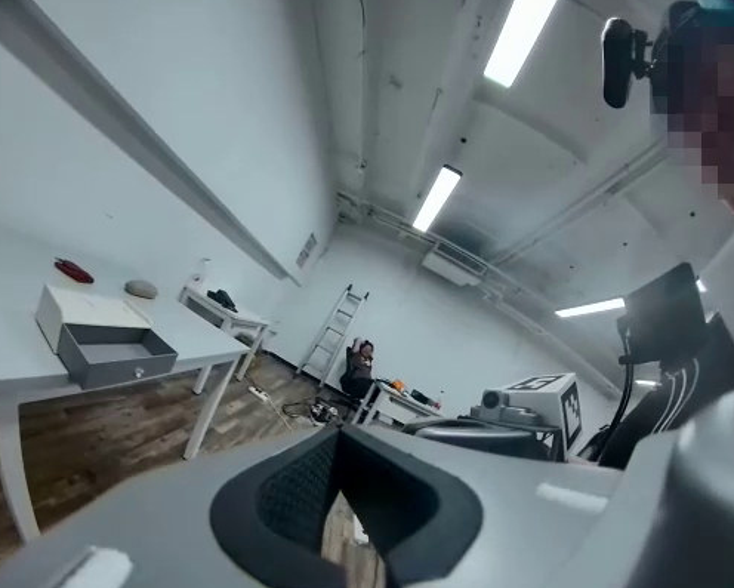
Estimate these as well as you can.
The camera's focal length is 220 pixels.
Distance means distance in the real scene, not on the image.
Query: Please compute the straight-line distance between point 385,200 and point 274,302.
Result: 2.426 m
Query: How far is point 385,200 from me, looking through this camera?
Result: 3.496 m
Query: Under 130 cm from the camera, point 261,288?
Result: No
